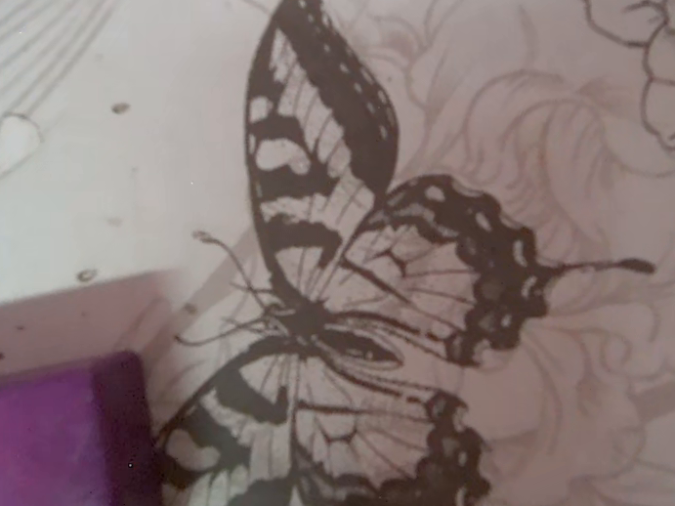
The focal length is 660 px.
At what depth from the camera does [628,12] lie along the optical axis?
0.093m

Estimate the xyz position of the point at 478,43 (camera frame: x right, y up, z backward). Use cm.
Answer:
(2.1, 2.9, -9.6)

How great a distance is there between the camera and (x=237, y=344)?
0.103m

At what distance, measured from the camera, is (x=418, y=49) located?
0.320ft

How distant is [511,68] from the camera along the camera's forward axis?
96 mm

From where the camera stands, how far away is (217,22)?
0.102m

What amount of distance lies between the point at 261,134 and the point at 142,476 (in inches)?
1.97

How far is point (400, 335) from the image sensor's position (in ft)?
0.326

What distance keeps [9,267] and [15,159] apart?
1.6 cm

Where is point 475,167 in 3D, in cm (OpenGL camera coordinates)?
(2.1, 1.2, -9.7)

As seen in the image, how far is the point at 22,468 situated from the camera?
9.2 centimetres

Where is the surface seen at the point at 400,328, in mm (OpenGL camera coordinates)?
(10, -10, -99)

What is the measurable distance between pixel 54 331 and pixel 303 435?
4.2cm

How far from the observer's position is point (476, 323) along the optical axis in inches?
3.85

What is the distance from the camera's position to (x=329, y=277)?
0.330ft

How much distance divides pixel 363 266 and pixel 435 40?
0.033 m

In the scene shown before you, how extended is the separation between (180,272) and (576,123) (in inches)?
2.50
